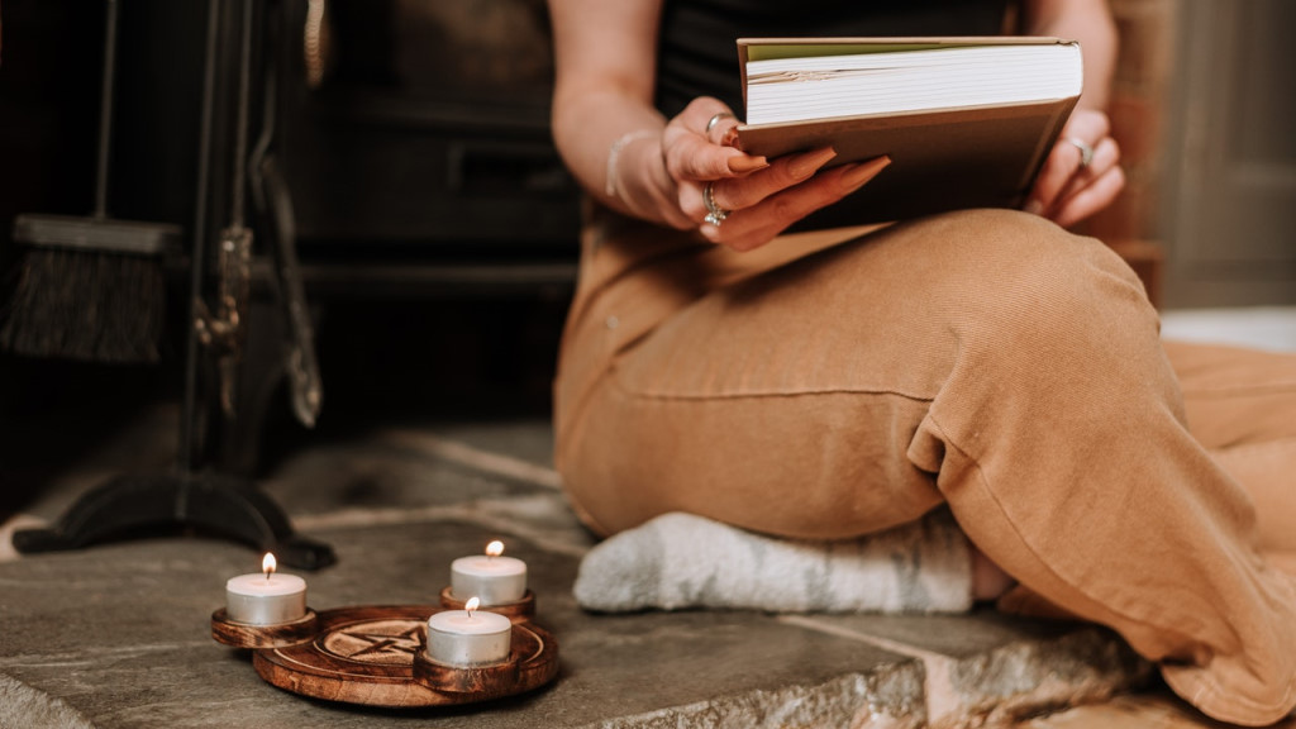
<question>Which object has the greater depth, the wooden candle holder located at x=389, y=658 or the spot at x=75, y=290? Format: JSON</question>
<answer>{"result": "spot at x=75, y=290"}</answer>
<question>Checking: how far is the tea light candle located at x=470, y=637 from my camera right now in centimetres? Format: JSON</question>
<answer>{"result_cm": 89.1}</answer>
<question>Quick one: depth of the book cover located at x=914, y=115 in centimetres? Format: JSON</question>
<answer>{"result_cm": 88.4}</answer>
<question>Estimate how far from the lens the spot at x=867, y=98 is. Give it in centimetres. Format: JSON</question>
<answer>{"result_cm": 87.6}</answer>
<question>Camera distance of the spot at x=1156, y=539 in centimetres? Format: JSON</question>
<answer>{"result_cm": 97.3}</answer>
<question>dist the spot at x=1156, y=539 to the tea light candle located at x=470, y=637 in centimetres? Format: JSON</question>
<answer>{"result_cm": 33.8}</answer>
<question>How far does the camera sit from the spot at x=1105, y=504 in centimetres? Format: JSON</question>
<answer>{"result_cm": 96.7}</answer>
